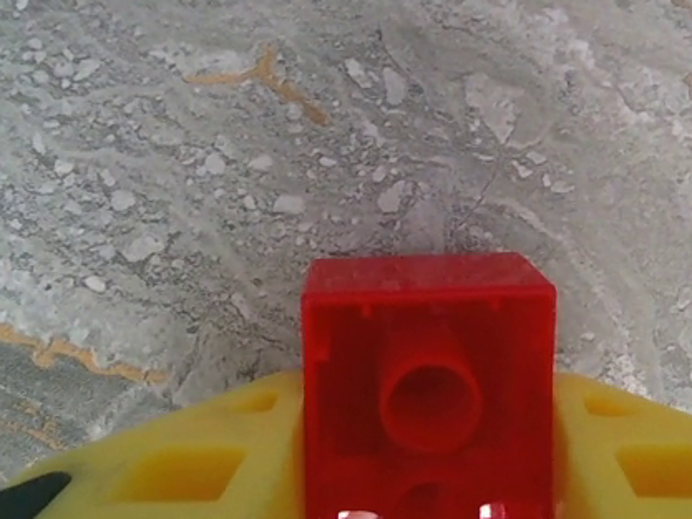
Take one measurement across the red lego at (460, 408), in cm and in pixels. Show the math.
Physical span ≈ 3.2 cm
Opposite edges: (304, 408), (551, 408)
Span in the image = 551 − 304 = 247 px
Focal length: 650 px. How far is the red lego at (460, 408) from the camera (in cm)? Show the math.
Depth = focal length × physical span / span in the image = 650 × 3.2 / 247 = 8.4 cm
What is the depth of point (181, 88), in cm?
9.6
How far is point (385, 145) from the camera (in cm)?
10.0
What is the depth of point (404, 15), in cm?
9.8
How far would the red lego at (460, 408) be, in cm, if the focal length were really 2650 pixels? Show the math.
Depth = focal length × physical span / span in the image = 2650 × 3.2 / 247 = 34.3 cm
